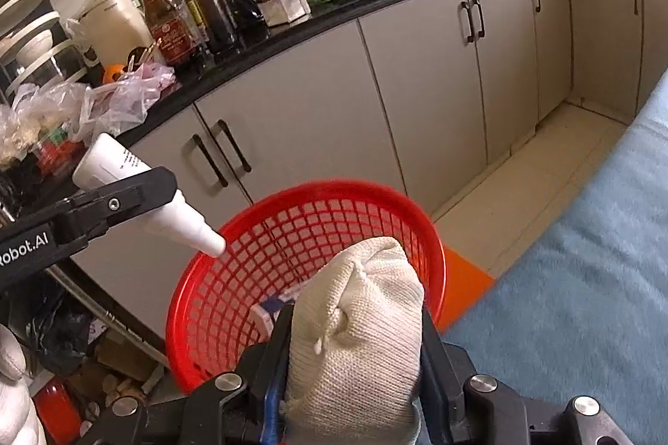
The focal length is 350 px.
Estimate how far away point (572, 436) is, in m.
0.05
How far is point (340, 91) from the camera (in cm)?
75.8
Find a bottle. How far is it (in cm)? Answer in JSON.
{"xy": [176, 217], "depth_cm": 17.1}
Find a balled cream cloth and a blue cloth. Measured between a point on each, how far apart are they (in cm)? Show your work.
Balled cream cloth: at (358, 344), depth ≈ 8.3 cm
Blue cloth: at (645, 287), depth ≈ 15.3 cm
Offset across the image ≈ 17.4 cm
Depth offset = 15.3 - 8.3 = 7.0 cm
Total distance = sqrt(offset across the image^2 + depth offset^2) = sqrt(17.4^2 + 7.0^2) = 18.8 cm
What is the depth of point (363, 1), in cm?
67.2
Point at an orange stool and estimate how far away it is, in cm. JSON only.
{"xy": [464, 284], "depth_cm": 40.4}
